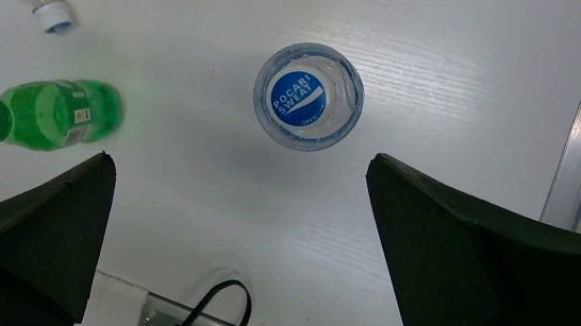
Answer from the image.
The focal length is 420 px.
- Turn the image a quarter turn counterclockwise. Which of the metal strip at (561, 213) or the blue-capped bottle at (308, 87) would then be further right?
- the metal strip
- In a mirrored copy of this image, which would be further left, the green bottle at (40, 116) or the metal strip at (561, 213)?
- the metal strip
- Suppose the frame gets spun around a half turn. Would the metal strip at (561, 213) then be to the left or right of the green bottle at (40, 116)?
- left
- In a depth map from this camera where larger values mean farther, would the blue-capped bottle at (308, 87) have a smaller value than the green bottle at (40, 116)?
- yes
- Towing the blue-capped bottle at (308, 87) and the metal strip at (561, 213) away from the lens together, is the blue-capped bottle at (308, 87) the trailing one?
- yes
